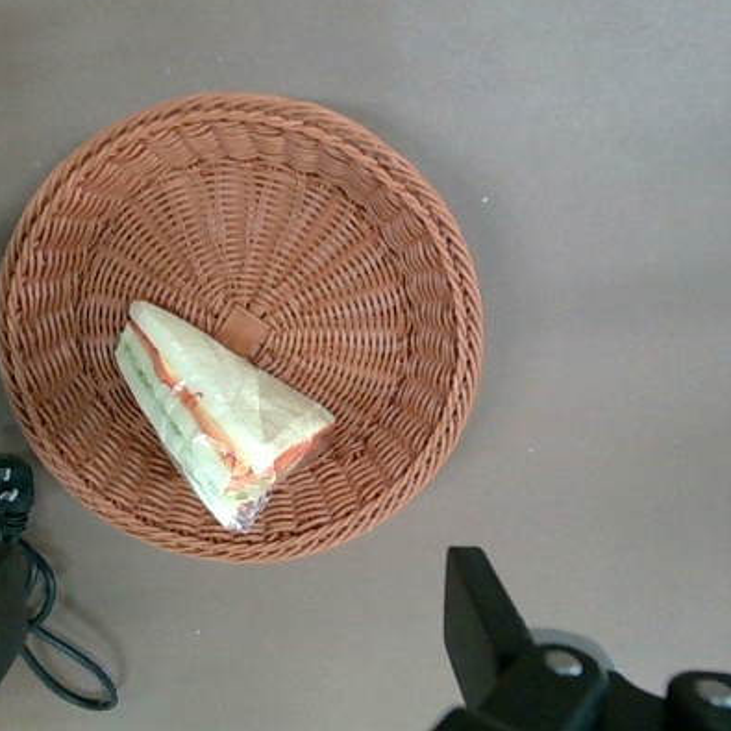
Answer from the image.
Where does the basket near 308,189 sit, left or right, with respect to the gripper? I'd say right.
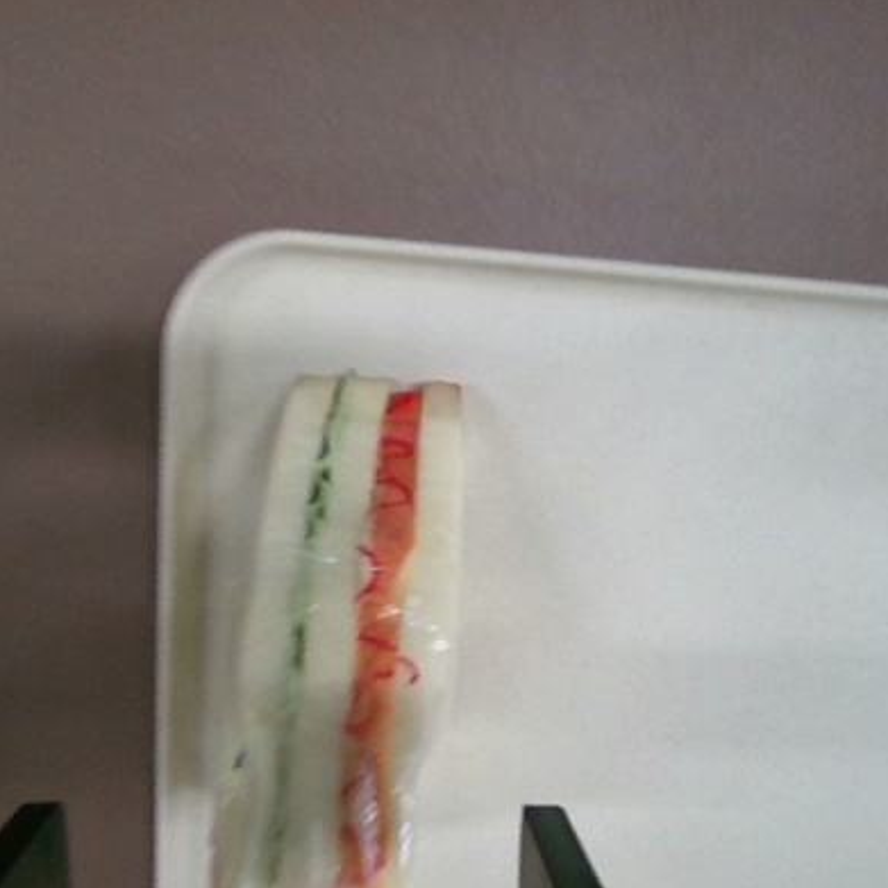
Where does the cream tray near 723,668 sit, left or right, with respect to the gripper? I'd say right.
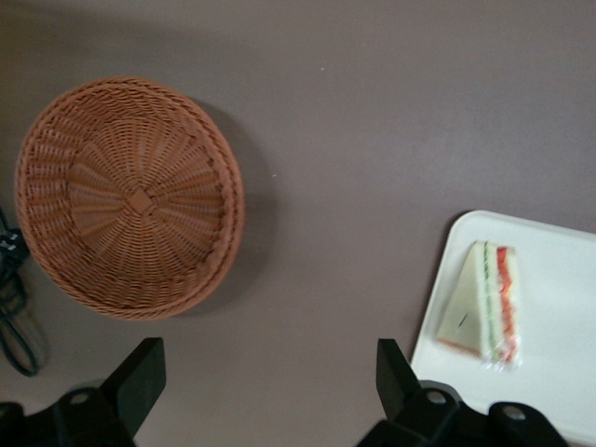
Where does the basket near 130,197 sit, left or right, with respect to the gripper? I'd say left.
